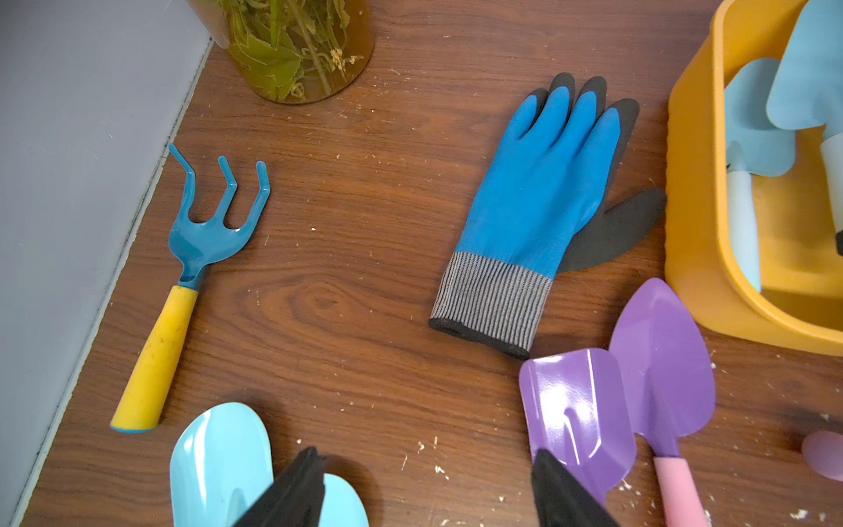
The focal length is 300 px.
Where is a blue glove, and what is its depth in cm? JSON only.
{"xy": [539, 191], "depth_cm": 24.1}
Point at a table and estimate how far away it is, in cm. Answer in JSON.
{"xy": [342, 297], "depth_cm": 24.6}
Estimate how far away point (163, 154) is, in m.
0.30
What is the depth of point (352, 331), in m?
0.24
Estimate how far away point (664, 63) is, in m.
0.29
